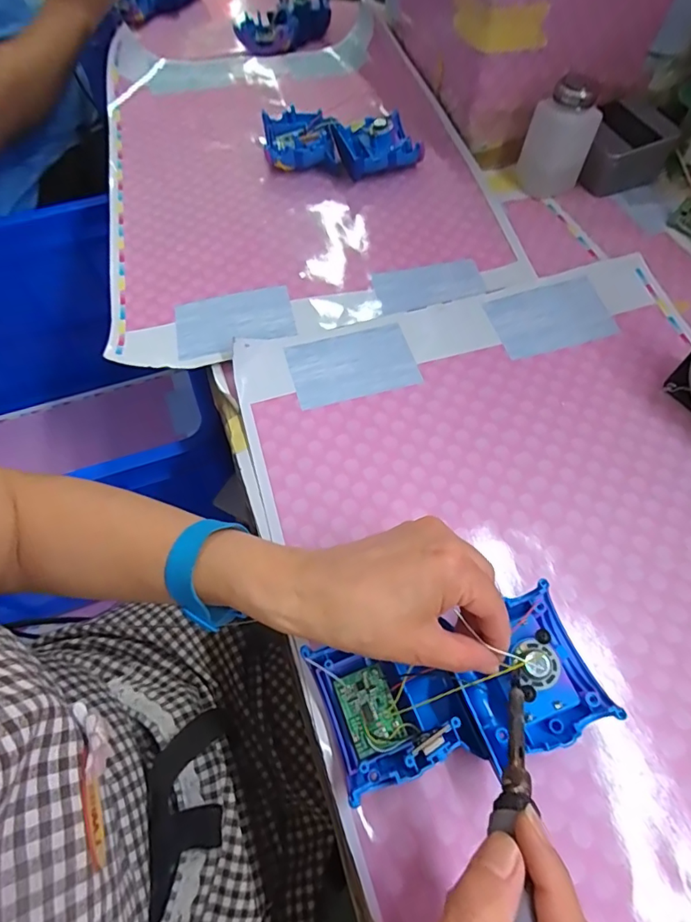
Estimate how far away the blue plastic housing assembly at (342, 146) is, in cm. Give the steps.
Edge pixels: (264, 140), (423, 148)
Physical size ≈ 18.1 cm
Size in the image = √((423 − 264)² + (148 − 140)²) = 159 px
Focal length ≈ 480 px
Distance from the camera = focal length × physical size ÷ size in the image = 480 × 18.1 ÷ 159 = 54.6 cm
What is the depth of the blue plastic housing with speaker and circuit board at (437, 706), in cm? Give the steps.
Edge pixels: (347, 790), (625, 712)
Physical size ≈ 16.8 cm
Size in the image = √((625 − 347)² + (790 − 712)²) = 289 px
Distance from the camera = focal length × physical size ÷ size in the image = 480 × 16.8 ÷ 289 = 27.9 cm
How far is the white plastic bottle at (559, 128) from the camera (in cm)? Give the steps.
Edge pixels: (584, 76), (535, 198)
Physical size ≈ 14.0 cm
Size in the image = √((584 − 535)² + (198 − 76)²) = 131 px
Distance from the camera = focal length × physical size ÷ size in the image = 480 × 14.0 ÷ 131 = 51.3 cm
